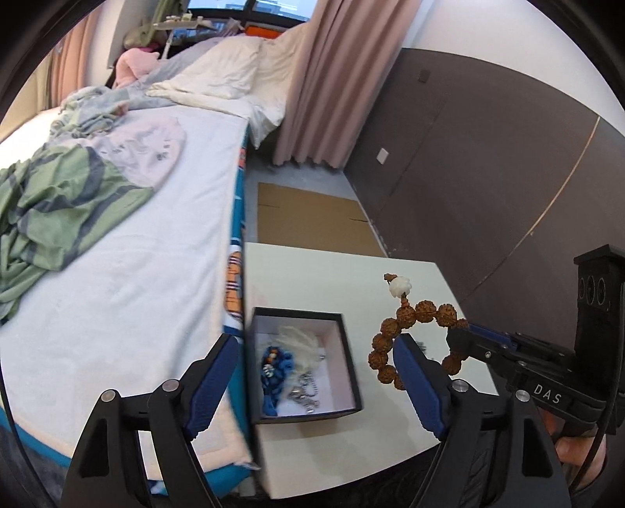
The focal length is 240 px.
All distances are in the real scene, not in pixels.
I'm wondering how far the spot at pixel (284, 84) is from the spot at pixel (303, 270).
Answer: 57.4 inches
Work out how far the dark wall panel at pixel (488, 156) is from the camera's viewpoint.
Answer: 26.7 inches
Give a pixel on a white flower bead, and its distance along the optical axis in inches.
Answer: (400, 286), 7.6 inches
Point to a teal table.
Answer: I can't find the teal table in this picture.
the bed at pixel (137, 254) further than 5 inches from cam
Answer: Yes
Compared to the spot at pixel (299, 416), how much farther from the lens is the spot at pixel (499, 303)?
Answer: 18.2 inches
The white table at pixel (313, 274) vs the spot at pixel (195, 251), which is nearer the lens?
Answer: The spot at pixel (195, 251)
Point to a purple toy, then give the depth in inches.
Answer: The camera can't see the purple toy from here.
